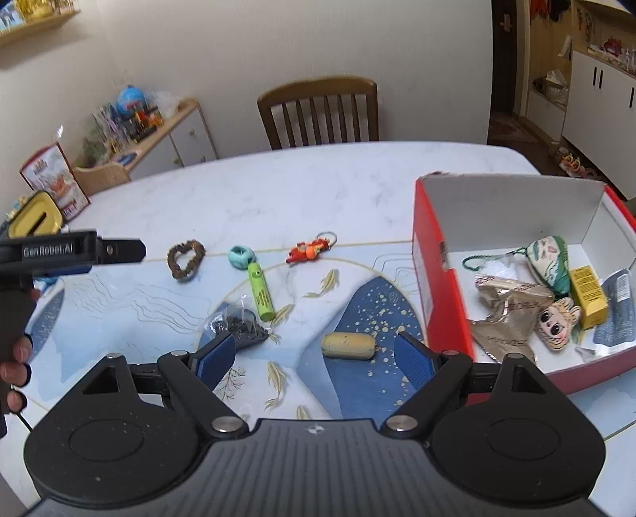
**Question:** How much extra depth does the point at (x=429, y=50) have over the point at (x=439, y=376)?
A: 13 cm
B: 82 cm
C: 44 cm
D: 24 cm
**Answer:** B

**Question:** Checking: how far is the point at (x=103, y=128) from my camera right now?
A: 84 cm
B: 117 cm
**Answer:** A

**Question:** Which would the camera see as farther away: the point at (x=571, y=261) or the point at (x=397, y=31)?
A: the point at (x=571, y=261)
B: the point at (x=397, y=31)
**Answer:** B

